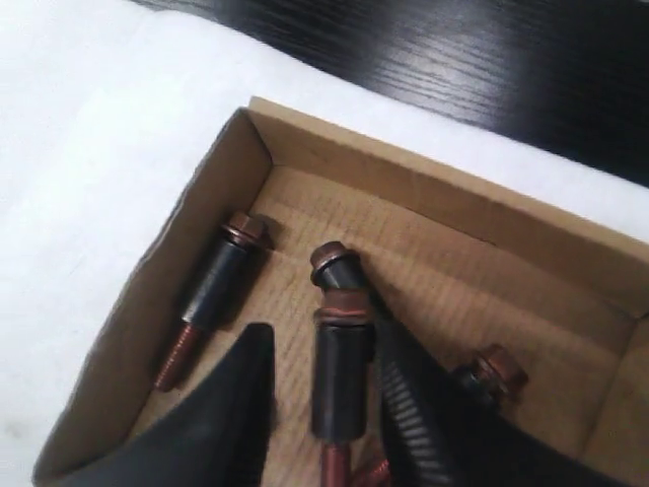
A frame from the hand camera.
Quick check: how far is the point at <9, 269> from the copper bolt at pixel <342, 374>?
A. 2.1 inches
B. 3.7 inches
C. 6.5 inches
C

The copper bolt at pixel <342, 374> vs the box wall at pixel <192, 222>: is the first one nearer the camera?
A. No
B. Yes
B

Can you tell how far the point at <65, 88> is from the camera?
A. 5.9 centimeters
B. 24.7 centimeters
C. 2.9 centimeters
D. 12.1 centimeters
B

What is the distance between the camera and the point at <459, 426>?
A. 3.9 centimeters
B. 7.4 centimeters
B

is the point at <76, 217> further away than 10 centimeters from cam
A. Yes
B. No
A

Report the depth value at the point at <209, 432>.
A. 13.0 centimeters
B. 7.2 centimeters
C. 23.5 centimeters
B

